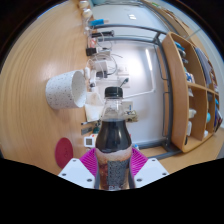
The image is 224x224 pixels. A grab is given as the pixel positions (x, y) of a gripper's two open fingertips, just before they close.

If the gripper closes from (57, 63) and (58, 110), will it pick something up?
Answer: No

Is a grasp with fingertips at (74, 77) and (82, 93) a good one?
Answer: No

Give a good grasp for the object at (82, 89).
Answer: [[67, 71], [72, 110]]

